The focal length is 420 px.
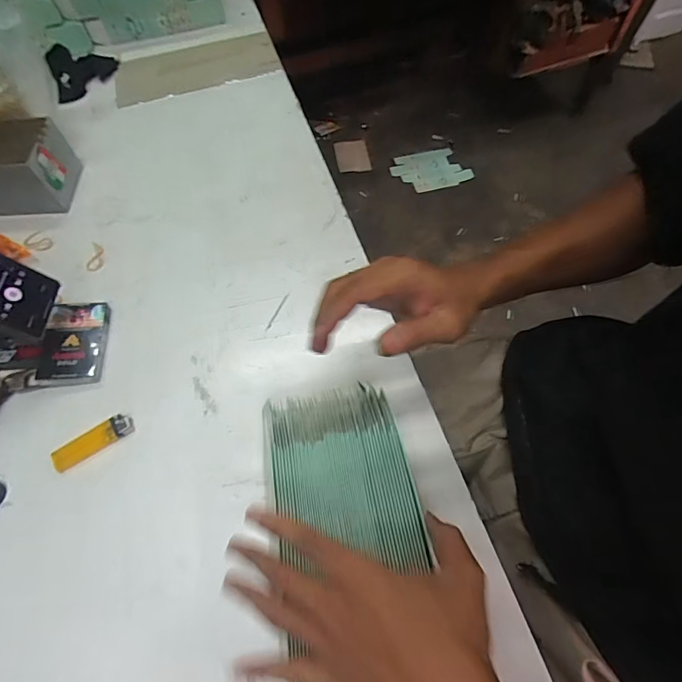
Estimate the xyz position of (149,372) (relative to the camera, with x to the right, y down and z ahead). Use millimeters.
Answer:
(-219, 36, 482)

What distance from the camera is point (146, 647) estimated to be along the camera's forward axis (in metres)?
0.36

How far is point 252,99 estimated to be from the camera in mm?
698

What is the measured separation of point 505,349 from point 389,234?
39.85 inches

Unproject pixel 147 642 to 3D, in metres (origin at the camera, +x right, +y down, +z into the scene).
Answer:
(-0.168, 0.261, 0.365)

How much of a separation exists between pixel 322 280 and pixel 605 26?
4.792ft

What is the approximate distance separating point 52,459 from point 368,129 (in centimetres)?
158.6

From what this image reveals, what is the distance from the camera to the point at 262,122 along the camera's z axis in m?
0.67

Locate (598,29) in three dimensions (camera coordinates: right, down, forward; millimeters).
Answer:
(800, -968, 1310)

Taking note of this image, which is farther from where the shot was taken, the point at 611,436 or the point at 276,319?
the point at 276,319

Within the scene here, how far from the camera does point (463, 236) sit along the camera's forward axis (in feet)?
4.69

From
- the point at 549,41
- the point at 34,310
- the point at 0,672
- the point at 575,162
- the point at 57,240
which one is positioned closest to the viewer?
the point at 0,672

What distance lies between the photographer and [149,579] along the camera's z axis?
0.39 m

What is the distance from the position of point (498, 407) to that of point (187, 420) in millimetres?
346

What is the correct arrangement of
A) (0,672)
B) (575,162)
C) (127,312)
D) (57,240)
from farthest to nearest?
(575,162) > (57,240) > (127,312) > (0,672)

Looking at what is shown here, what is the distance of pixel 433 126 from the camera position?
1619 mm

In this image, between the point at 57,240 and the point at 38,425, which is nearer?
the point at 38,425

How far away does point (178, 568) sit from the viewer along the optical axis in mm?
390

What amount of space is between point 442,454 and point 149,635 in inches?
12.14

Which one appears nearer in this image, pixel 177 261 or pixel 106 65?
pixel 177 261

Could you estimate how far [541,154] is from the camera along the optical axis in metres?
1.49

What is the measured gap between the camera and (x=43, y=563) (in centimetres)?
39.7

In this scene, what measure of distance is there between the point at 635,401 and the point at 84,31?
107.9cm
